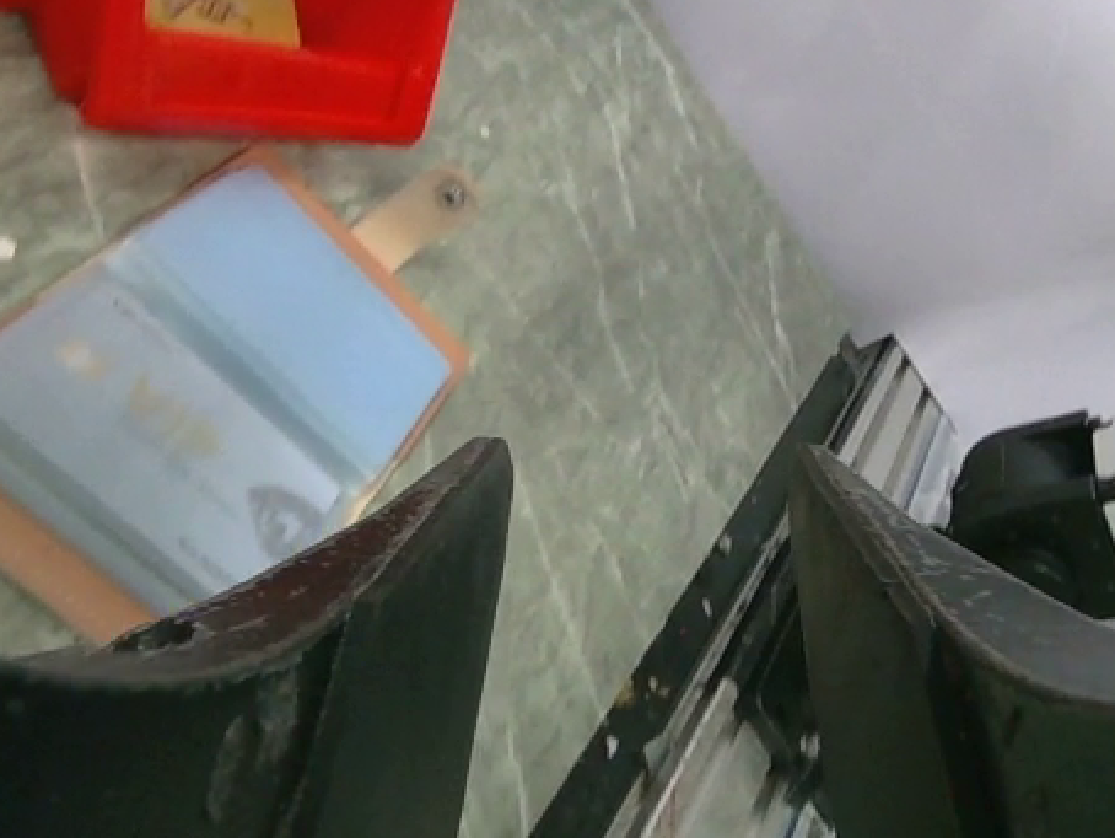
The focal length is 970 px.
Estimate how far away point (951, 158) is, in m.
0.653
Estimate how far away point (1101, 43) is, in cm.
59.0
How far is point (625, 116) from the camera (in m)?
0.548
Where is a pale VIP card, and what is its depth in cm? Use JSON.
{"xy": [84, 409], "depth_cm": 23.2}
